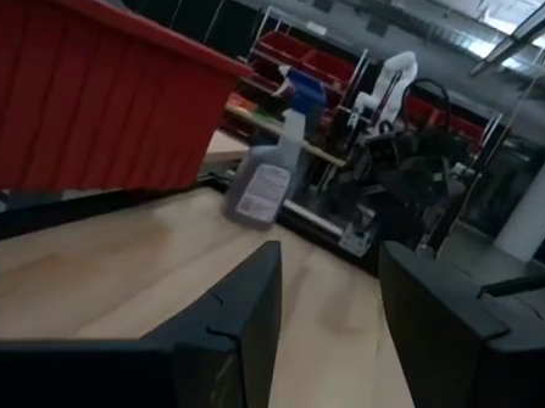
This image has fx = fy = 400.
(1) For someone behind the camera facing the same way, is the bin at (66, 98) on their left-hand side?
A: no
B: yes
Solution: B
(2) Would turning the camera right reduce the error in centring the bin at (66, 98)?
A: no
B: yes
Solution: A
